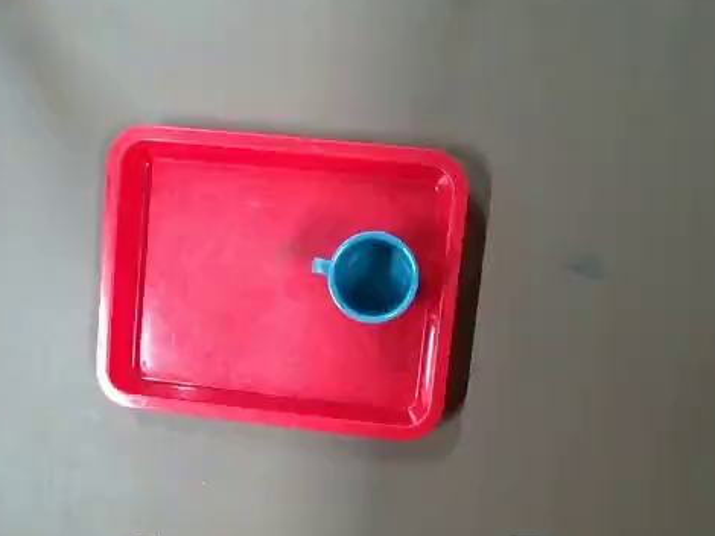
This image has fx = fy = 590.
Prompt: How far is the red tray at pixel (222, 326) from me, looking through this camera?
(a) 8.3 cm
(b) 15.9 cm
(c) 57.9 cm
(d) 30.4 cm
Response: c

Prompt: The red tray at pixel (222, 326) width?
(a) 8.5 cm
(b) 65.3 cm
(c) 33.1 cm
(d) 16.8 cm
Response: c

